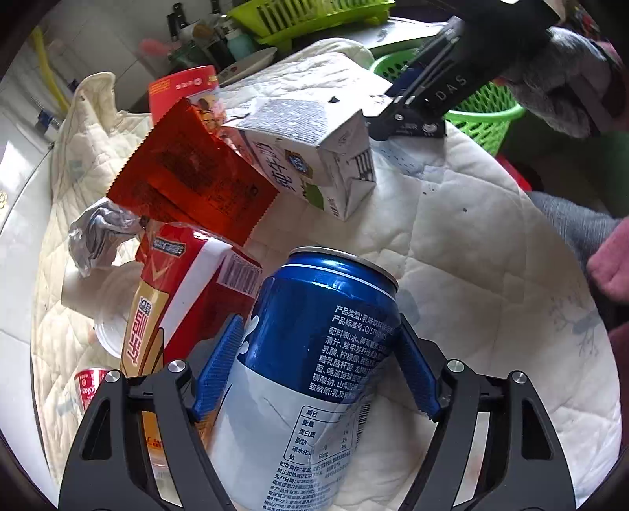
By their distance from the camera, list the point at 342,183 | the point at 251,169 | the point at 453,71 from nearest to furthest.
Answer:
1. the point at 453,71
2. the point at 342,183
3. the point at 251,169

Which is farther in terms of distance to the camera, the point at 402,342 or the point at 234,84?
the point at 234,84

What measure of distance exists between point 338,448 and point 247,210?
16.5 cm

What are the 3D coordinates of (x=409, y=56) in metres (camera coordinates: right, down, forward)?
(0.183, -0.389, 0.331)

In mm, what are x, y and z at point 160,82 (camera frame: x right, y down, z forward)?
(-113, -124, 114)

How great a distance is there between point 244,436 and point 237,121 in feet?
0.622

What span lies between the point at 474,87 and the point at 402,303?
12.6cm

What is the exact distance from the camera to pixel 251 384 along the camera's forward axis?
0.079m

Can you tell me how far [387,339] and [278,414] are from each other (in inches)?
2.03

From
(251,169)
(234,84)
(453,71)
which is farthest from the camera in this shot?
(234,84)

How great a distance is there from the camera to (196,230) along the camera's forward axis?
4.57 inches

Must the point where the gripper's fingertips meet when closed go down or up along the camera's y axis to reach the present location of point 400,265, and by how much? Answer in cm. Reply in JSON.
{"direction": "up", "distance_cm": 2.8}

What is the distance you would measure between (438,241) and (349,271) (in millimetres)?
77

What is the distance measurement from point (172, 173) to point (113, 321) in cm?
15.1

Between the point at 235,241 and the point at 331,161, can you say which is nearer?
the point at 331,161

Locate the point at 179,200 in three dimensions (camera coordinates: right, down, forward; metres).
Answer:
(-0.092, -0.036, 0.142)

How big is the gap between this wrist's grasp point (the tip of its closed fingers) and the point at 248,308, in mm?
42

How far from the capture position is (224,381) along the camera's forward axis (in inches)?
3.24

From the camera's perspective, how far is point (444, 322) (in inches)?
4.46

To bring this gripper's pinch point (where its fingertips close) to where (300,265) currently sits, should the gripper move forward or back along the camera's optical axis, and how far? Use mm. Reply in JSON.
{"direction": "back", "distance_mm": 36}

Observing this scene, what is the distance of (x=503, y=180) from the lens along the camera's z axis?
0.134m

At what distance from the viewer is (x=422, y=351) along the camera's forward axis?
0.268ft

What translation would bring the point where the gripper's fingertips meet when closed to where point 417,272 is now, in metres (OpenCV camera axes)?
(0.058, -0.024, 0.001)

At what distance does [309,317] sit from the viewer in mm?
82

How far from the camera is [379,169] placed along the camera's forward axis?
17.2 cm

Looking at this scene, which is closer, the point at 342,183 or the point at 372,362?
the point at 372,362

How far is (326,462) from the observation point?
71mm
